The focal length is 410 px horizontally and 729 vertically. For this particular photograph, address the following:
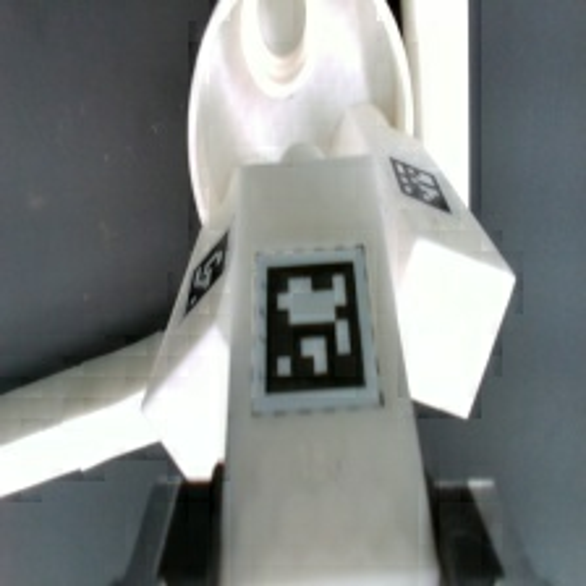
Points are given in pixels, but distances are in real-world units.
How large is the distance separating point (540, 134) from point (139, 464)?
26.6 cm

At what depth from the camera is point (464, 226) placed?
14.7 cm

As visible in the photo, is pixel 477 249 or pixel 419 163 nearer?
pixel 477 249

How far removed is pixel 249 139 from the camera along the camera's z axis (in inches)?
8.06

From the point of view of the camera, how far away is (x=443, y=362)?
14.6 centimetres

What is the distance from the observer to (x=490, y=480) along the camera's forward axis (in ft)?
0.97

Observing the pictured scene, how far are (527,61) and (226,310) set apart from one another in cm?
16.8

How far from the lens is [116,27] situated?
19.5 cm

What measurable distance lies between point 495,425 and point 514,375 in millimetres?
24

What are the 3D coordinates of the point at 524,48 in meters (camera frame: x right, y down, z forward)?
(0.113, -0.067, 0.206)

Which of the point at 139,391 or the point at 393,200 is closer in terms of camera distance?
the point at 393,200

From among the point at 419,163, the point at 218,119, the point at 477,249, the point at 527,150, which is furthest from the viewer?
the point at 527,150

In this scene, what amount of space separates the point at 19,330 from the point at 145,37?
0.426ft

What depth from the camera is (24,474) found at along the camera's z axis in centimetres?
23.7

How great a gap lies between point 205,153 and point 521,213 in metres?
0.17

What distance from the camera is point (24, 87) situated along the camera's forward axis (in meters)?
0.20

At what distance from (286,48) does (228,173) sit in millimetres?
45

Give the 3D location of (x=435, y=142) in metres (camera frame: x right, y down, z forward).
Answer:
(0.062, -0.037, 0.186)

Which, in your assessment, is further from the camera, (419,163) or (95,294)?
(95,294)

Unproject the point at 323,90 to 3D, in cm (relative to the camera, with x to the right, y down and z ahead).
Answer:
(1.3, -5.4, 20.0)

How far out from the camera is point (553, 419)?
0.28 meters

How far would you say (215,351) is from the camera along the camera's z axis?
14.2 cm

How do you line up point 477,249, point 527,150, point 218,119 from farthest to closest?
point 527,150 → point 218,119 → point 477,249
